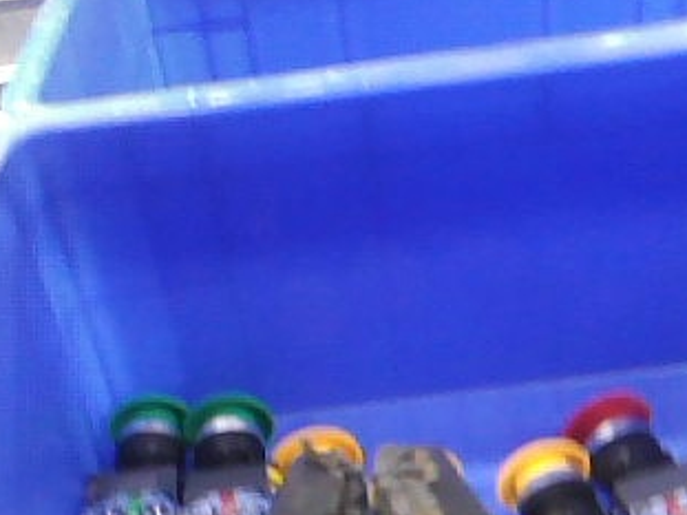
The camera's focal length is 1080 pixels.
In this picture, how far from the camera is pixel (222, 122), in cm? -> Looks like 41.7 centimeters.
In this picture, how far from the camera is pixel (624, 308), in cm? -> Looks like 47.1 centimeters.
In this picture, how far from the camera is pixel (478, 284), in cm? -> Looks like 46.0 centimeters.
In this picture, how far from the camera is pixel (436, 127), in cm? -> Looks like 42.1 centimeters.
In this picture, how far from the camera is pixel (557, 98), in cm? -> Looks like 41.7 centimeters.
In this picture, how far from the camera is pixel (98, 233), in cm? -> Looks like 43.8 centimeters.
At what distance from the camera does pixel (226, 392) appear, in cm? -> About 48.4 centimeters.
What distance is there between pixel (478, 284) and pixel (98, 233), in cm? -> Looks like 15.9 centimeters.
